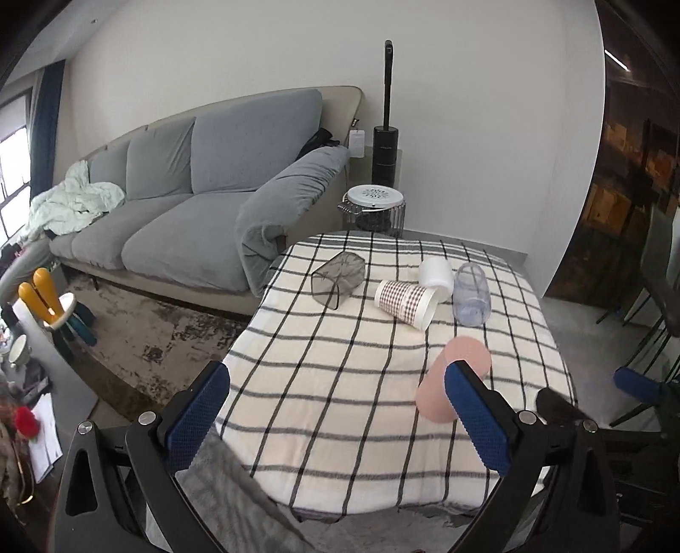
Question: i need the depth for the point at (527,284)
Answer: about 19.9 inches

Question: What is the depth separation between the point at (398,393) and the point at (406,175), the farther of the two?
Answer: about 38.6 inches

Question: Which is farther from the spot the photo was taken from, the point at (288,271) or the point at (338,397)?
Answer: the point at (288,271)

